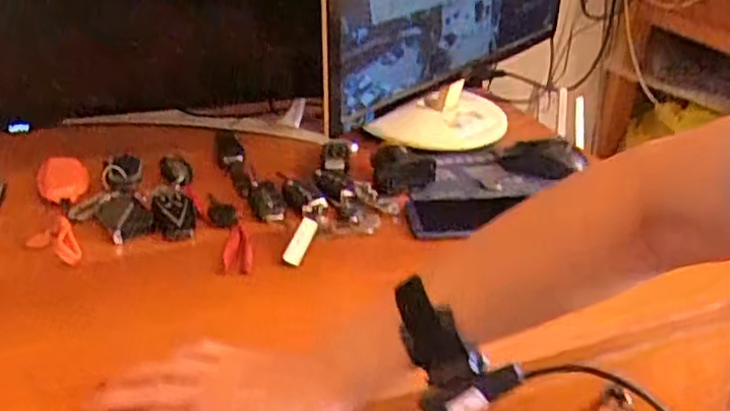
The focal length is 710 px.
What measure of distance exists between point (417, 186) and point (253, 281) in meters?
0.232

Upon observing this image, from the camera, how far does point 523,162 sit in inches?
33.59

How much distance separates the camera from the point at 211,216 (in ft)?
2.399

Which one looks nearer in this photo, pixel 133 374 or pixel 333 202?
pixel 133 374

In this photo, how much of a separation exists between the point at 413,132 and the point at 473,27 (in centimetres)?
15.2

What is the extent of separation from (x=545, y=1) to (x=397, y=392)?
2.342 feet

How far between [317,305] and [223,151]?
28.0 centimetres

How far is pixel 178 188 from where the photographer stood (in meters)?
0.774

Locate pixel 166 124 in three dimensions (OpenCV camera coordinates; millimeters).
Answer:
(-266, -108, 948)

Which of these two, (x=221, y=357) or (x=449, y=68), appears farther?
(x=449, y=68)

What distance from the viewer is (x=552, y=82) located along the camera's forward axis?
1116 millimetres

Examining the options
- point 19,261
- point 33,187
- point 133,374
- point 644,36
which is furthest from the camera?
point 644,36

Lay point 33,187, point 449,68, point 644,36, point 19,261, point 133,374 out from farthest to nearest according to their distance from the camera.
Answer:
point 644,36
point 449,68
point 33,187
point 19,261
point 133,374

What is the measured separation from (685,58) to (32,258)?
103.4 centimetres

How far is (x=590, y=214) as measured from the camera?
440mm

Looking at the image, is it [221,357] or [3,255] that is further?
[3,255]

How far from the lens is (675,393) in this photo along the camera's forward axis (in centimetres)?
69.4

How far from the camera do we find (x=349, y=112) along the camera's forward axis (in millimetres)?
751

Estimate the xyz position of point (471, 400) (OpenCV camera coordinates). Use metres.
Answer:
(0.068, 0.125, 0.457)

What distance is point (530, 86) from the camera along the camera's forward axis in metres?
1.163

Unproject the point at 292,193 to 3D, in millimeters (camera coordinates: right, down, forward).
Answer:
(-78, -13, 760)

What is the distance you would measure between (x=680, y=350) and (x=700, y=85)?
64.7cm

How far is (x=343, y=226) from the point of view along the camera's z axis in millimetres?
721
